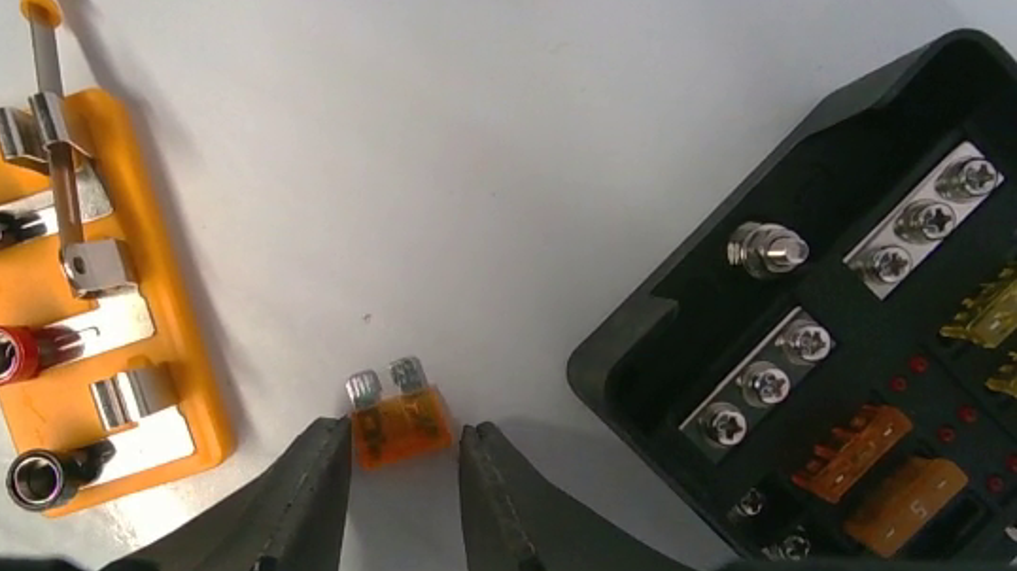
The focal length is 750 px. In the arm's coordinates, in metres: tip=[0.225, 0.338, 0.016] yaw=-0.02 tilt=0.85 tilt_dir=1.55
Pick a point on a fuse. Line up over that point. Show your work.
Fuse: pixel (917, 492)
Spot straight below the gripper: (390, 434)
Gap right in the picture: about 0.089 m
Gap up in the picture: about -0.006 m
Picture right, in the arm's axes = (cos(yaw), sin(yaw)) = (cos(-0.02), sin(-0.02)) = (1.000, -0.020)
Picture up, in the arm's axes = (-sin(yaw), cos(yaw)) = (0.020, 1.000)
Move = gap right * picture right + gap up * picture up = 0.089 * (1.000, -0.020) + (-0.006) * (0.020, 1.000) = (0.089, -0.008) m
Goal = tip + move = (0.225, 0.338) + (0.089, -0.008) = (0.314, 0.330) m
Distance to move = sqrt(0.089^2 + (-0.008)^2) = 0.089 m
Lined up before the move (within 0.02 m)? 0.089 >= 0.02, so no
